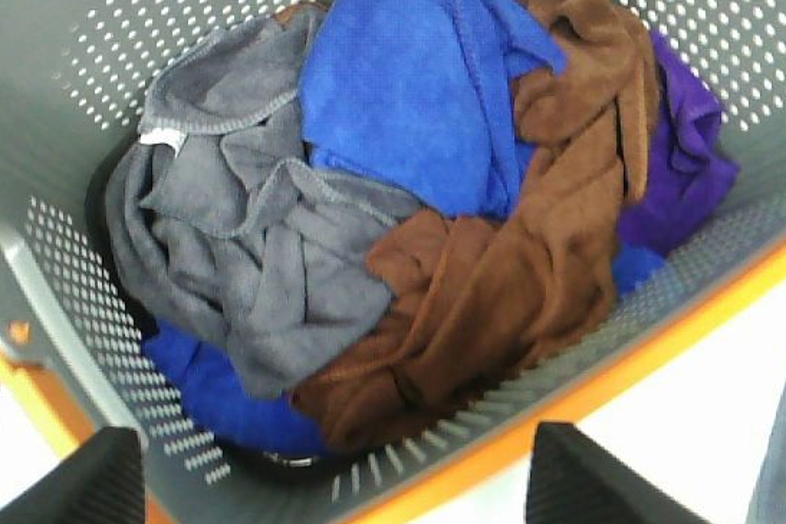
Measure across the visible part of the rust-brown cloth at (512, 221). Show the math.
Real size: about 25.4 cm
Edges: (411, 435), (615, 6)
Size in the image = sqrt((615 - 411)^2 + (435 - 6)^2) = 475 px
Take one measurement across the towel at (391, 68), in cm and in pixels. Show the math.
Real size: about 11.6 cm
Edges: (315, 40), (510, 114)
Size in the image = sqrt((510 - 315)^2 + (114 - 40)^2) = 209 px
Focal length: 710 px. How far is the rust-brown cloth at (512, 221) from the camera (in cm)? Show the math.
Distance = focal length * real size / size in the image = 710 * 25.4 / 475 = 38.0 cm
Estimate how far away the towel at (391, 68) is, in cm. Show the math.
Distance = focal length * real size / size in the image = 710 * 11.6 / 209 = 39.4 cm
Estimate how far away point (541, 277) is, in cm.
36.7
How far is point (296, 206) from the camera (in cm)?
39.5
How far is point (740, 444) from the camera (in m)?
0.419
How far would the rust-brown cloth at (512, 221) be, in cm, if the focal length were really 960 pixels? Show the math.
Distance = focal length * real size / size in the image = 960 * 25.4 / 475 = 51.3 cm
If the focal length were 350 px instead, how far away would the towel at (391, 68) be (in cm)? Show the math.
Distance = focal length * real size / size in the image = 350 * 11.6 / 209 = 19.4 cm
